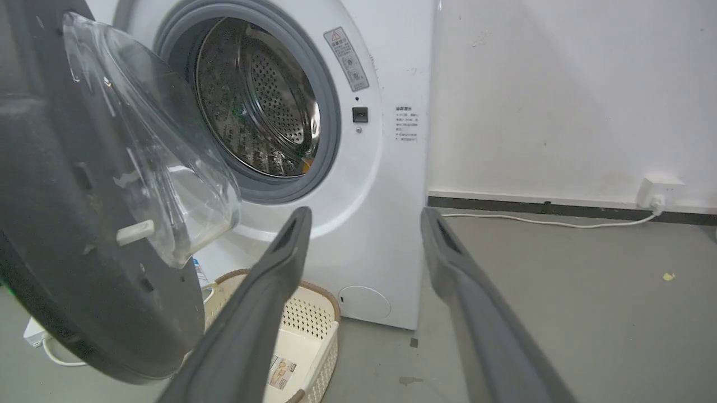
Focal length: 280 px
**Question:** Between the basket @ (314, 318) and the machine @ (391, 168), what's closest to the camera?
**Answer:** The machine

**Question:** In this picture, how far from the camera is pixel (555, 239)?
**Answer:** 0.835 meters

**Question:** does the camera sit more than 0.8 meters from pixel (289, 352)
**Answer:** No

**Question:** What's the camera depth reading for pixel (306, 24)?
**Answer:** 0.355 meters

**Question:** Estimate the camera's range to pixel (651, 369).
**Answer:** 0.493 meters

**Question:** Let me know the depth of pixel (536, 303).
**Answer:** 0.653 meters

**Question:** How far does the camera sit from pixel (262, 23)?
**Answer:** 0.364 meters

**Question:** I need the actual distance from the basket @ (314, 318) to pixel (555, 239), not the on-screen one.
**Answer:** 0.760 meters

